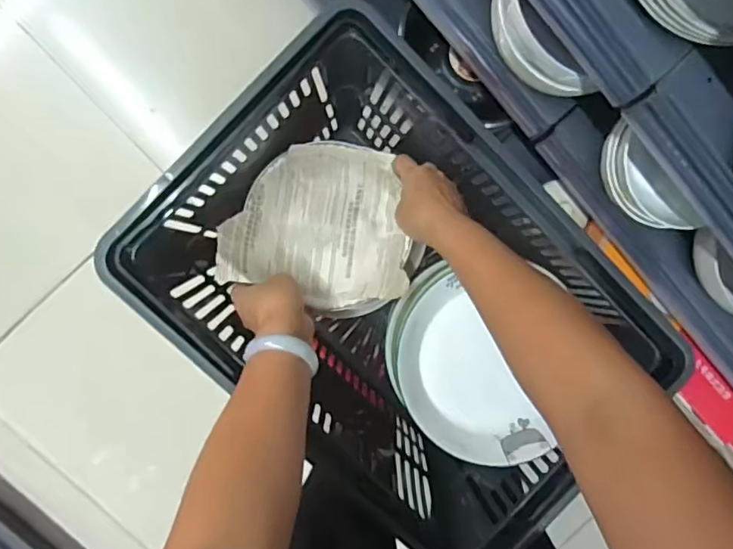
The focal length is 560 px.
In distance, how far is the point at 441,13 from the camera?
2.505 feet

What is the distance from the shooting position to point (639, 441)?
30.3cm

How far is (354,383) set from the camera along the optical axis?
70.0cm

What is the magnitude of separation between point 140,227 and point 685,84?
507mm

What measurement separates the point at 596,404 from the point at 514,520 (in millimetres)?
252

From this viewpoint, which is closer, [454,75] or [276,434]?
[276,434]

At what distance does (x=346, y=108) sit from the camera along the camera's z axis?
26.95 inches

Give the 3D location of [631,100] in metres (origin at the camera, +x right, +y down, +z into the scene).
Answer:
(0.250, -0.165, 0.517)

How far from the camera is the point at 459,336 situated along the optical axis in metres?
0.59

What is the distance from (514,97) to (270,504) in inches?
23.78

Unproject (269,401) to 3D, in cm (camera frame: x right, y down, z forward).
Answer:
(-7.3, 9.8, 43.1)

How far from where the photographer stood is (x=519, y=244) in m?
0.58

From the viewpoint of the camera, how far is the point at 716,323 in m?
0.76

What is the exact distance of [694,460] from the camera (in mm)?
283

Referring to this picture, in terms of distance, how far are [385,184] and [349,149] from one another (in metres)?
0.05

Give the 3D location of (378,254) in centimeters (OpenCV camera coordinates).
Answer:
(1.3, -2.2, 60.8)

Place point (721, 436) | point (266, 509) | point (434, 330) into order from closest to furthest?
point (266, 509) < point (434, 330) < point (721, 436)

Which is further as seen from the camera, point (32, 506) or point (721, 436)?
point (32, 506)

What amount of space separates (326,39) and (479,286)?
24.7 cm

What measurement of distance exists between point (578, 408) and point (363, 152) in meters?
0.36

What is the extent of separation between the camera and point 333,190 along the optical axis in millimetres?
620

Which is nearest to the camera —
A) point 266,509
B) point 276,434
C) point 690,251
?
point 266,509
